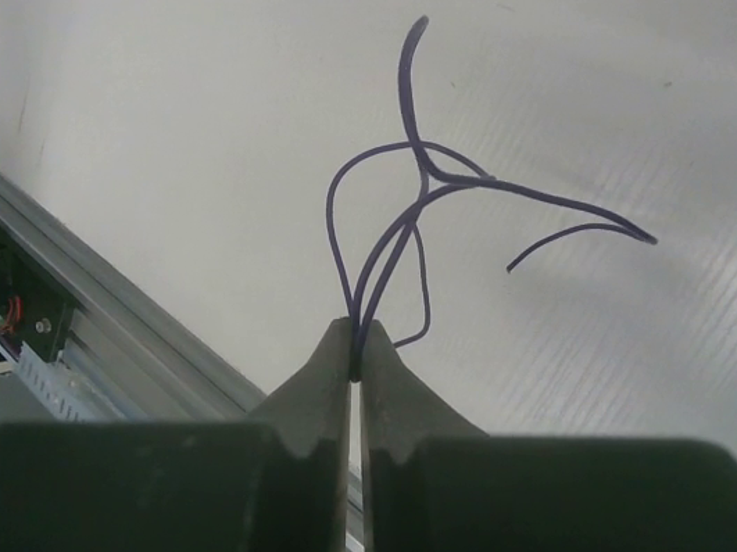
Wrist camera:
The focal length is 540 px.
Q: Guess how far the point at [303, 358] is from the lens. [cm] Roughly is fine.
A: Looking through the camera, the point at [303, 358] is about 35 centimeters away.
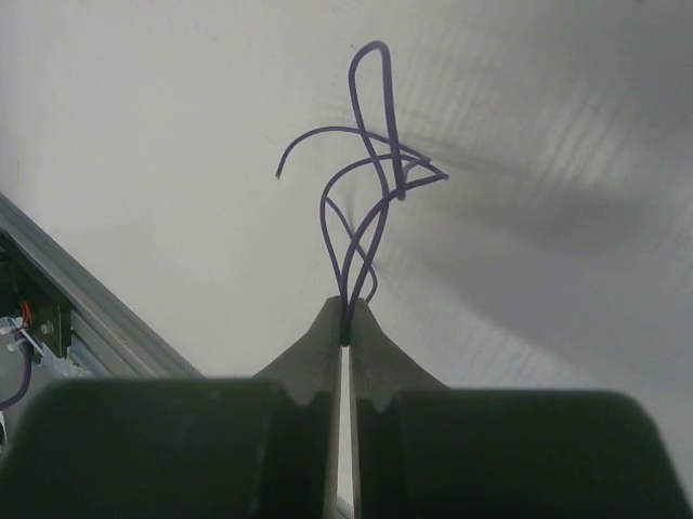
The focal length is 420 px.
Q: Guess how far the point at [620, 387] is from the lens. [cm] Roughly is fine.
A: Looking through the camera, the point at [620, 387] is about 15 centimeters away.
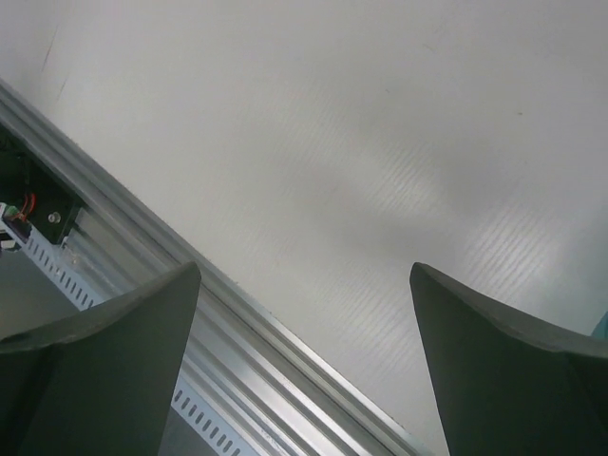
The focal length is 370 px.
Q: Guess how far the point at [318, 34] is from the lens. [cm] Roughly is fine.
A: Looking through the camera, the point at [318, 34] is about 32 centimeters away.
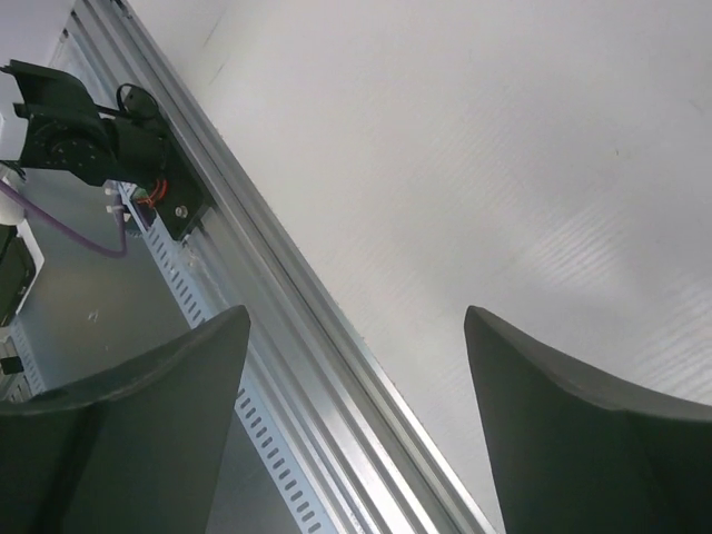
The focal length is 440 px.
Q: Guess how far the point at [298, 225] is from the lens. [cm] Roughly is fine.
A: Looking through the camera, the point at [298, 225] is about 40 centimeters away.
